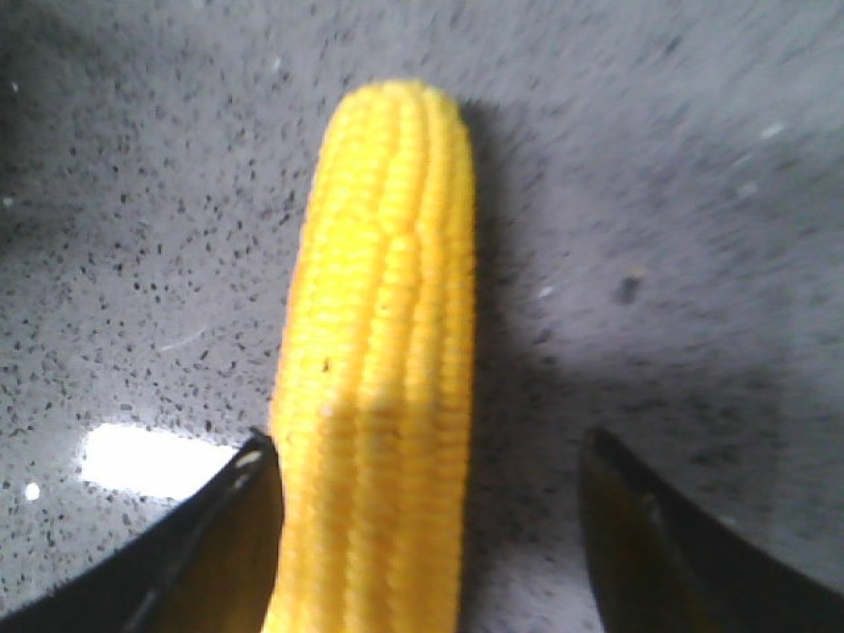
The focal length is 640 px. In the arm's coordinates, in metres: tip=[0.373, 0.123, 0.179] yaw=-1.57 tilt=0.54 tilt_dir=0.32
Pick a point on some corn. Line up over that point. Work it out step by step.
Corn: at (371, 409)
Going straight down, the gripper lands at: (452, 463)
Error right in the picture ≈ -0.016 m
Error up in the picture ≈ 0.013 m
Picture right, in the arm's axes = (cos(yaw), sin(yaw)) = (cos(-1.57), sin(-1.57)) = (0.001, -1.000)
Picture up, in the arm's axes = (-sin(yaw), cos(yaw)) = (1.000, 0.001)
Move = error right × picture right + error up × picture up = -0.016 × (0.001, -1.000) + 0.013 × (1.000, 0.001) = (0.013, 0.016) m
Goal = tip + move = (0.373, 0.123) + (0.013, 0.016) = (0.386, 0.139) m
Length of the move = √(0.013² + 0.016²) = 0.021 m
Lined up before the move (within 0.02 m)? 0.021 ≥ 0.02, so no
